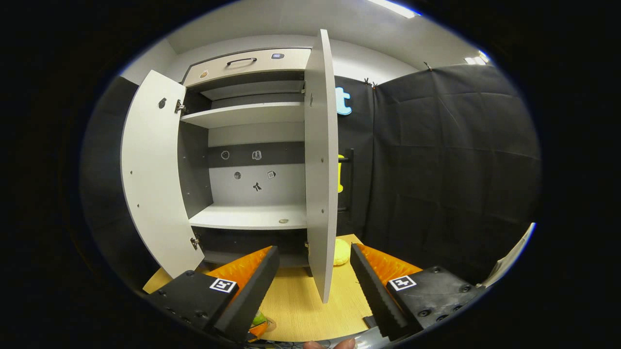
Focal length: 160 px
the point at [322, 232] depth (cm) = 28.1
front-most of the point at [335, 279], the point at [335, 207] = point at [335, 207]
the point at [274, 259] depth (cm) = 12.8
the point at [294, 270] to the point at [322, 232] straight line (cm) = 51.4
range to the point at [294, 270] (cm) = 61.4
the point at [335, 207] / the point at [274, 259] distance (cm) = 13.8
